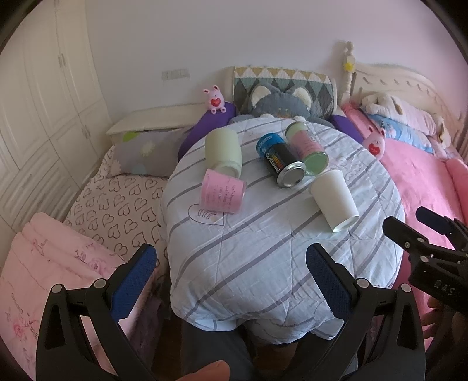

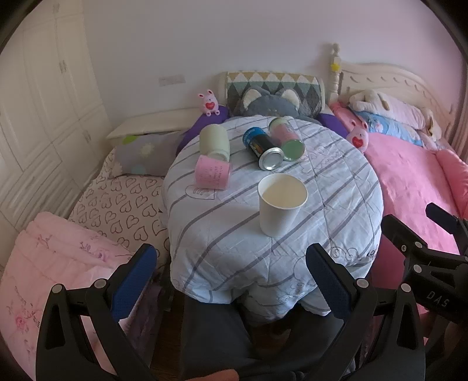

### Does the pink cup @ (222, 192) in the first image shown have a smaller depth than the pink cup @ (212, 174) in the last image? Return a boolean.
True

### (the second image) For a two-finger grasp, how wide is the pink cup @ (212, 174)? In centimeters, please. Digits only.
6.8

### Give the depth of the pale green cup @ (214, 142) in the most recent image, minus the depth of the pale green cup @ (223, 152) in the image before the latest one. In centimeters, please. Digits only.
7.2

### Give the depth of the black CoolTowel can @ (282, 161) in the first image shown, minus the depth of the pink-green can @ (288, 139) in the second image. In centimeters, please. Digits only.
-8.4

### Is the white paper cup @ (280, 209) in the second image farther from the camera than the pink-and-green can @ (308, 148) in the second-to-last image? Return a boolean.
False

